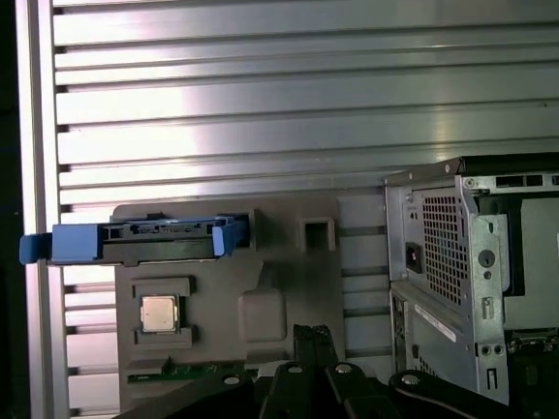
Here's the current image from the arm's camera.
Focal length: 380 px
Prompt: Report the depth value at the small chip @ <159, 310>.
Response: about 13.9in

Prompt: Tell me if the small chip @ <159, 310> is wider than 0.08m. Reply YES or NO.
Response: NO

